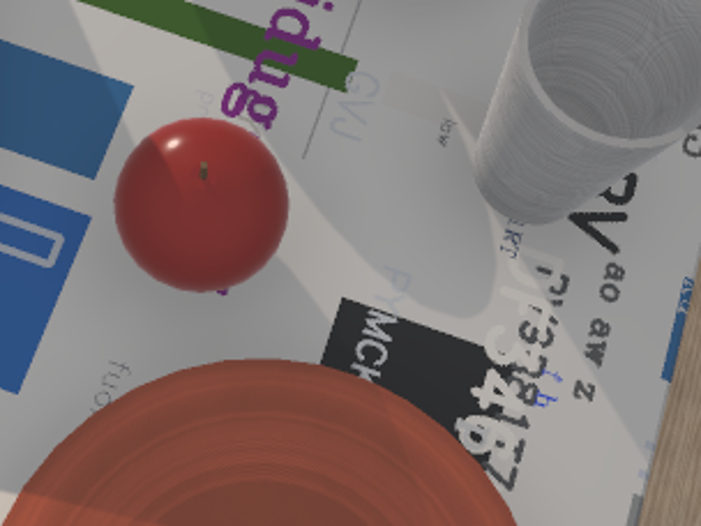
- pixel <204, 151> depth value: 39.3 cm.
- the cup at <602, 74> distance from viewpoint: 43.4 cm.
- nearer the camera, pixel <217, 176> or pixel <409, 229>: Pixel <217, 176>.
